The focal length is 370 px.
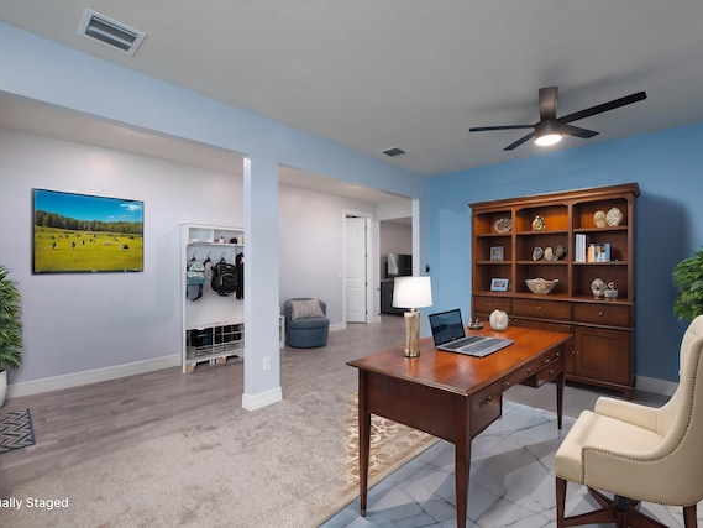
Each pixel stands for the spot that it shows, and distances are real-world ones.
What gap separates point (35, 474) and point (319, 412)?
193 centimetres

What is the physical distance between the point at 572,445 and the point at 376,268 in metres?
6.56

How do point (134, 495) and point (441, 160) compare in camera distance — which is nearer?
point (134, 495)

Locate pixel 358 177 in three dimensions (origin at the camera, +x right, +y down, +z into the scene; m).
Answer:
(0.09, -1.05, 4.45)

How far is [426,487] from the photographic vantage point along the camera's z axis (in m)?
2.15

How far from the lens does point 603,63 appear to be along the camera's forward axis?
2.49 metres

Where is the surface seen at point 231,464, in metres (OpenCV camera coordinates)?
(-0.78, 1.31, 2.40)

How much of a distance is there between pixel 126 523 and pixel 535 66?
3651 millimetres

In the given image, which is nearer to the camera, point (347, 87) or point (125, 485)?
point (125, 485)

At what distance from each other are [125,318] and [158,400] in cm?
130

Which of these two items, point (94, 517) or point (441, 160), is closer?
point (94, 517)

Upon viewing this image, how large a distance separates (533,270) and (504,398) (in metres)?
1.82

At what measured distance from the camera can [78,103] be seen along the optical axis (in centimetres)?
238

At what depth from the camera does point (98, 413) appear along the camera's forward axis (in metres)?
3.19

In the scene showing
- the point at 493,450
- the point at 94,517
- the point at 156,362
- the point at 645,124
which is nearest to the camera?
the point at 94,517

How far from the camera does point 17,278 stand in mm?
3623

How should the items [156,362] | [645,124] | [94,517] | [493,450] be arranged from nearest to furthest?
[94,517] → [493,450] → [645,124] → [156,362]

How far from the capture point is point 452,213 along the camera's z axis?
17.6 feet

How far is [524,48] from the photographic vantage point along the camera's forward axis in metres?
2.33

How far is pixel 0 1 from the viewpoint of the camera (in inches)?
76.7

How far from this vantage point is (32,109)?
3.10 m

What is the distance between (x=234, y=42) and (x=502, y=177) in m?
3.77

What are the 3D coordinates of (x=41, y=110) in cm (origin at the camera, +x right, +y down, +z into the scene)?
(-264, -131, 312)
